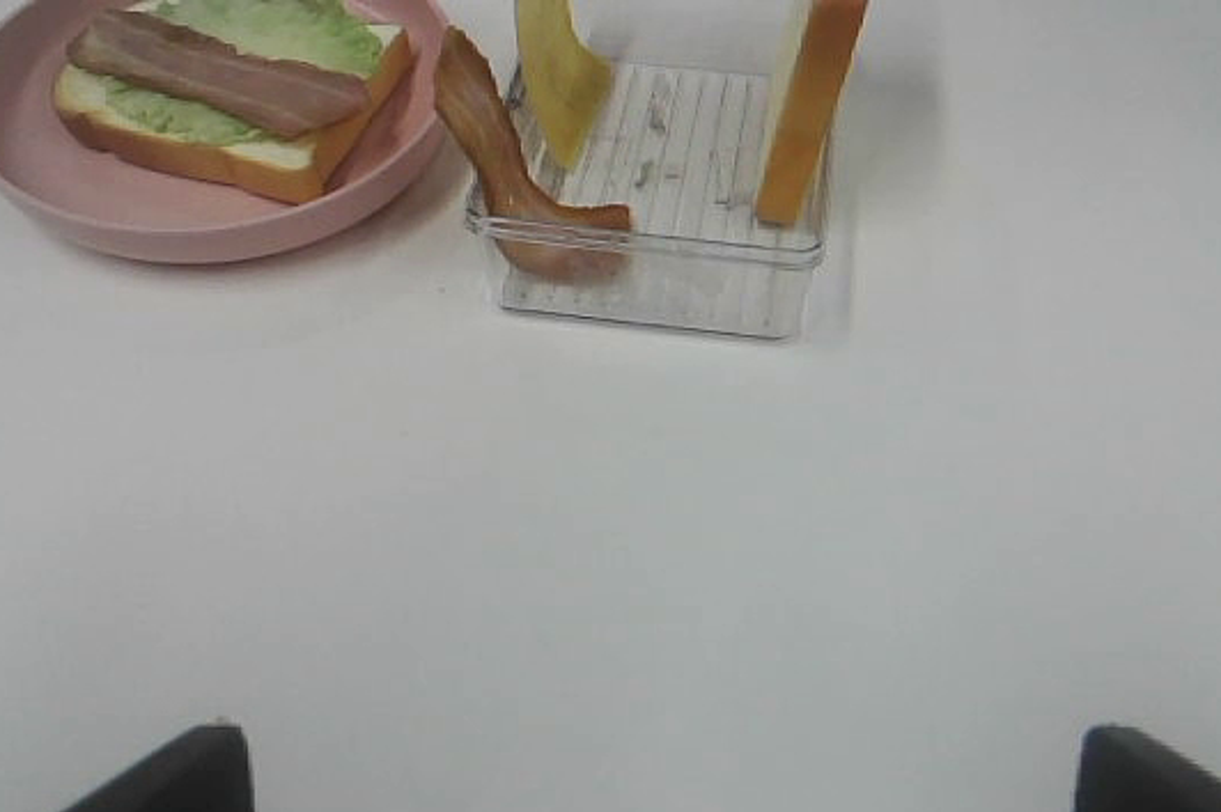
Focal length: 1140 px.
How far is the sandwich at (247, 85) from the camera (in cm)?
47.6
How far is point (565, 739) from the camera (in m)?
0.34
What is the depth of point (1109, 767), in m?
0.11
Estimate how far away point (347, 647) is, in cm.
36.0
